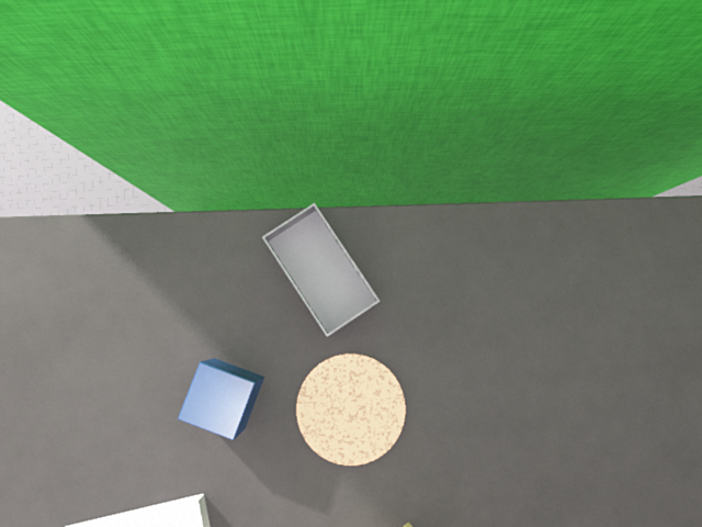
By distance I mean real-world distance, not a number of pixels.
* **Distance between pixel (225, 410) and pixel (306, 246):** 0.15 m
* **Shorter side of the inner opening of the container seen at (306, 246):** 0.05 m
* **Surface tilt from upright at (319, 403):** 90 degrees
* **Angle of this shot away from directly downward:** 7 degrees
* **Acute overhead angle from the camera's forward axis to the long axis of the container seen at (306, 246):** 34 degrees
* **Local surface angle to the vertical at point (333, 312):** 90 degrees
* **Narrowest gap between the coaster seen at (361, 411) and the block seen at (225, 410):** 0.03 m
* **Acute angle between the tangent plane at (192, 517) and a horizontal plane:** 0 degrees
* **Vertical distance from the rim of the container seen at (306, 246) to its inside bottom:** 0.02 m
